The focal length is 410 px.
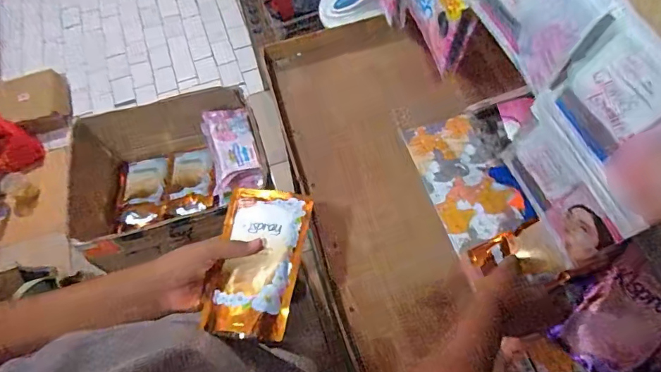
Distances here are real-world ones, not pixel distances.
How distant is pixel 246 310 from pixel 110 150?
2.229ft

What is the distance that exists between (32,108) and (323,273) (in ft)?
5.455

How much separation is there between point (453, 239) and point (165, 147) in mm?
694

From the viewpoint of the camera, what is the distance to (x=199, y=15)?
2101 mm

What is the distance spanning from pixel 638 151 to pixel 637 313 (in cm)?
43.4

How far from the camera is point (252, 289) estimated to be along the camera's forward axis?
48.3cm

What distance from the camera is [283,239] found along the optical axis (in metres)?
0.520

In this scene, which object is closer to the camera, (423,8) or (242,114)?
(423,8)

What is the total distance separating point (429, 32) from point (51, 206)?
176.5 centimetres

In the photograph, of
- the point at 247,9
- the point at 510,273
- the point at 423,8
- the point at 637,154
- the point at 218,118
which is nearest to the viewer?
the point at 637,154

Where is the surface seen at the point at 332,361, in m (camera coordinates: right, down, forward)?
(0.004, 0.262, 0.615)

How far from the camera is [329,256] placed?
0.685 metres

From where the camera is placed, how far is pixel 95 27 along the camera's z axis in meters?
2.058

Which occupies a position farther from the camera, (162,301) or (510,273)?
(510,273)

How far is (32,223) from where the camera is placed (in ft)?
5.299

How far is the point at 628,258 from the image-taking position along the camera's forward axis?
56.8 centimetres

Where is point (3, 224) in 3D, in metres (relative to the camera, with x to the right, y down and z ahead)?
(-1.236, 0.145, 1.556)

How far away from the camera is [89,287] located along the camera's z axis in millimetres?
443

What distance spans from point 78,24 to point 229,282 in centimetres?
212.6

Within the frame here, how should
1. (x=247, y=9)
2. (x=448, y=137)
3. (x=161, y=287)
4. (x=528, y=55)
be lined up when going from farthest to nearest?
(x=247, y=9) > (x=448, y=137) > (x=161, y=287) > (x=528, y=55)

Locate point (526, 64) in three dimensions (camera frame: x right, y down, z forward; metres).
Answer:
(0.147, -0.091, 0.309)

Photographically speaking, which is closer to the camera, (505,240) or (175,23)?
(505,240)

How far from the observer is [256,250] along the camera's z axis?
51.3 centimetres
